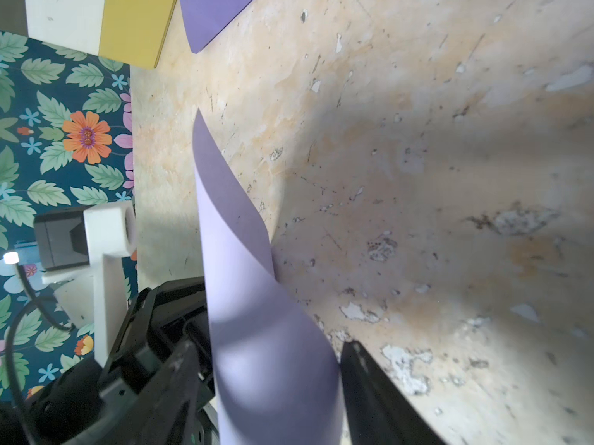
To grasp the purple paper seen at x=212, y=0, the jaws have to slide left.
In the wrist camera image, the vertical offset of the purple paper seen at x=212, y=0 from the gripper's pointing line is 5.4 inches up.
In the pointing direction, the distance still to close between the jaws and the purple paper seen at x=212, y=0 is 8.4 inches.
